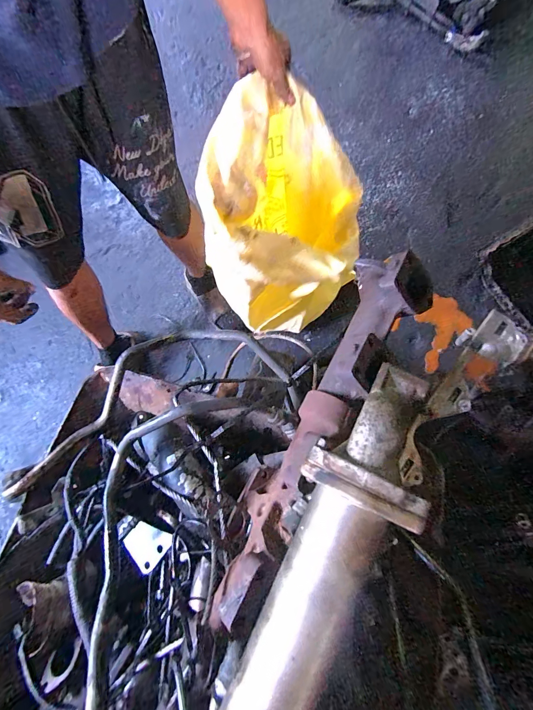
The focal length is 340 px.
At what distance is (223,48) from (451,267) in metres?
1.19

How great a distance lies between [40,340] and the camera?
1.09 meters

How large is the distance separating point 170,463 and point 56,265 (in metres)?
0.42

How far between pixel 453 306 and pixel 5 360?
142.8 cm

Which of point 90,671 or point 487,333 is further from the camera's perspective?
point 487,333

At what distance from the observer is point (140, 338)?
1.08 meters

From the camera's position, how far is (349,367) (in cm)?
48.8

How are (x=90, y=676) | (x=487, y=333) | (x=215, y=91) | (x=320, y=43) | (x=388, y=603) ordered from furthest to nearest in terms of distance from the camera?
(x=320, y=43) > (x=215, y=91) > (x=487, y=333) > (x=388, y=603) > (x=90, y=676)

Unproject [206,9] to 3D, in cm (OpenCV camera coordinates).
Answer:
(-21.9, -127.2, 125.7)

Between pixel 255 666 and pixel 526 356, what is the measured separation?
0.97 m

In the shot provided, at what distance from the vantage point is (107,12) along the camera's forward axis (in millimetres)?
385

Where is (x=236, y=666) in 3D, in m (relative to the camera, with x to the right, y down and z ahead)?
(-0.032, 0.331, 0.363)

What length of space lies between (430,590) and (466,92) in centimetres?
164.7

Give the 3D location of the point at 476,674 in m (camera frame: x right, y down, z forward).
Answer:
(0.262, 0.399, 0.426)

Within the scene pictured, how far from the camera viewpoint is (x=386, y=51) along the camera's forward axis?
135.8cm

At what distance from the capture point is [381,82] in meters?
1.35

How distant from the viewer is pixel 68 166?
0.50 meters

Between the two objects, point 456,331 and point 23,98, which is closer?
point 23,98

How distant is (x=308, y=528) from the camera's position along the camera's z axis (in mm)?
342

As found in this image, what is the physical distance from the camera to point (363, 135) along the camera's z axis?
1.33 meters

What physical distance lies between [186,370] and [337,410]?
66.6cm

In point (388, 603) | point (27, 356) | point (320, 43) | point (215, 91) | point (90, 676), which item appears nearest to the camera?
point (90, 676)

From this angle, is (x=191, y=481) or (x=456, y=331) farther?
(x=456, y=331)
